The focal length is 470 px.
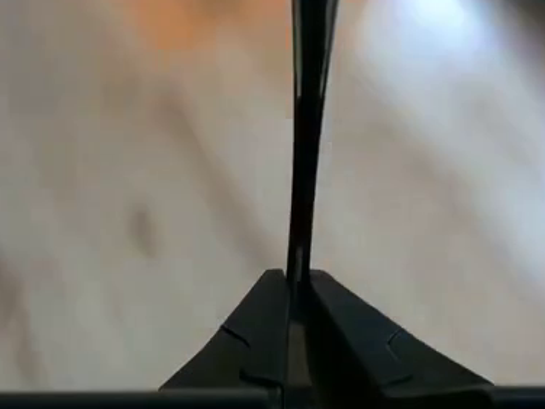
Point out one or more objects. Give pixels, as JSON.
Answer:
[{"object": "dark grey utensil", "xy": [303, 129]}]

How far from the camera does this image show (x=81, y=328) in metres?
0.202

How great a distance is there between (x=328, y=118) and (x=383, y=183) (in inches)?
1.84

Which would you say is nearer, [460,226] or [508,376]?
[508,376]

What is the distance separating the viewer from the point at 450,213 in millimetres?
243

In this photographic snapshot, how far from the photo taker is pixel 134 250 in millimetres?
218

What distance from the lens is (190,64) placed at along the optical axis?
26.4cm

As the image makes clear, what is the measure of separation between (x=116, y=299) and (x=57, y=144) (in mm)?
87

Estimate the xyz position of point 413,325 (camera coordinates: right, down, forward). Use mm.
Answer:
(65, 56, 218)

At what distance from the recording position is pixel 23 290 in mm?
205

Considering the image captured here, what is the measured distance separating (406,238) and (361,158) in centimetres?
4.8

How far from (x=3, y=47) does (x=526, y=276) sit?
0.980 feet

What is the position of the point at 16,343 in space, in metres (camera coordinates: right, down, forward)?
(-0.109, 0.059, 0.196)

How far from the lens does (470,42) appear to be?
0.957 ft

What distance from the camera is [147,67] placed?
0.260 m

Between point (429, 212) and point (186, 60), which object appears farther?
point (186, 60)

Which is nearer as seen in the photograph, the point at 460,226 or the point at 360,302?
the point at 360,302

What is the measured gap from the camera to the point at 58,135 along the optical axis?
23.7 centimetres
